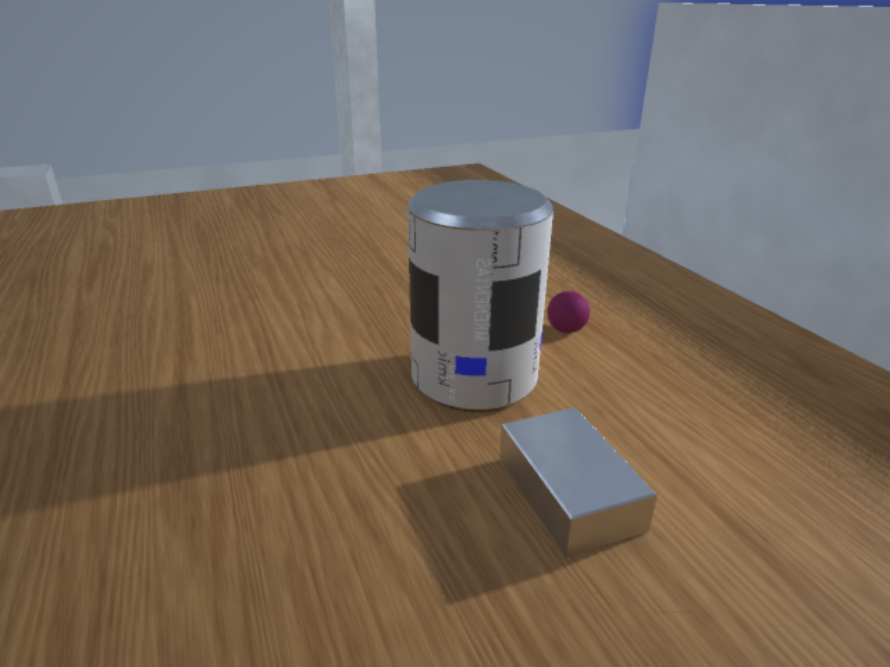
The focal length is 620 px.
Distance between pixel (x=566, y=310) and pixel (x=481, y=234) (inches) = 5
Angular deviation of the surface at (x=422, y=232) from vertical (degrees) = 0
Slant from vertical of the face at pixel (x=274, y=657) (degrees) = 90
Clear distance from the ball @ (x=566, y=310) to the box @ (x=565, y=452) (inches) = 4
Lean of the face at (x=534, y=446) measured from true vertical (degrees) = 90
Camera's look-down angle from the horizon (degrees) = 29
